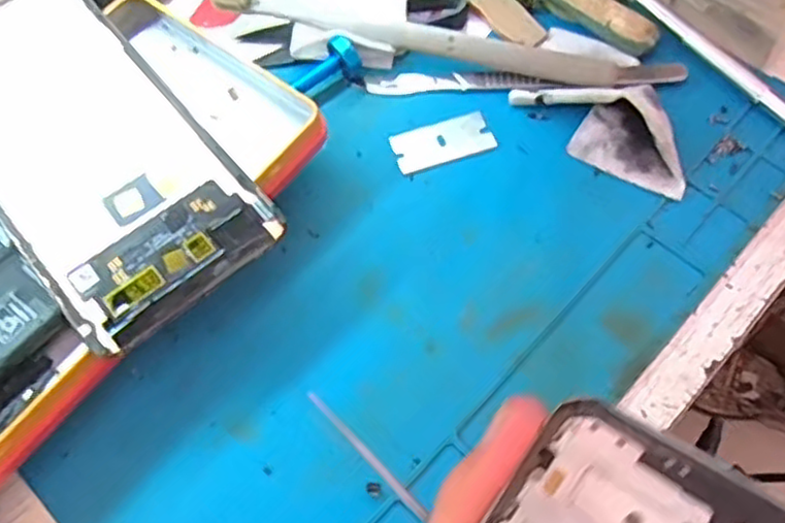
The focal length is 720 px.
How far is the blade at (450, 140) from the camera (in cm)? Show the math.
Opposite edges: (395, 158), (490, 129)
True size ≈ 3.9 cm
Apparent size = √((490 − 395)² + (158 − 129)²) = 99 px
Depth = focal length × true size ÷ apparent size = 720 × 3.9 ÷ 99 = 28.4 cm
